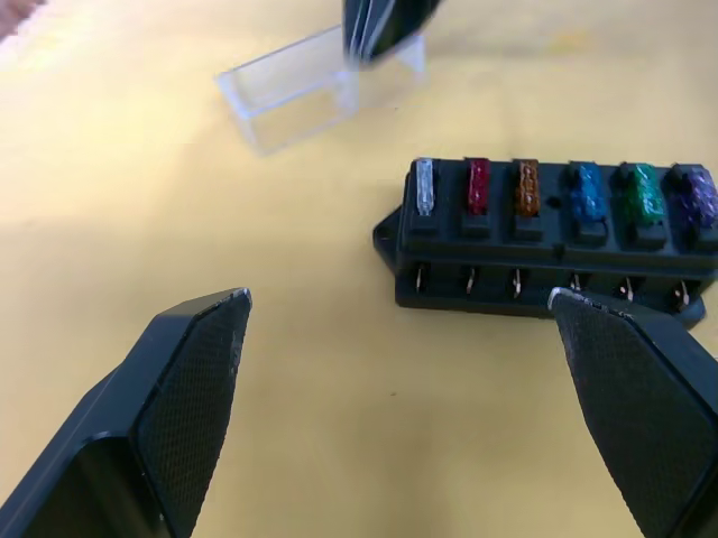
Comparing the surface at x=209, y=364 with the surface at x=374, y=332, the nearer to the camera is the surface at x=209, y=364.
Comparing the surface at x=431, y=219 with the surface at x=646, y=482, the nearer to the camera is the surface at x=646, y=482.
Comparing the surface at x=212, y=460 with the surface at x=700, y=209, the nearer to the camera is the surface at x=212, y=460.
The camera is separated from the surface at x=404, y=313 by 0.151 m.
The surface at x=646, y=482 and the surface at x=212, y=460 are 0.072 m apart.
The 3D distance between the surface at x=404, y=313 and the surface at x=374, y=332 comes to 0.013 m.
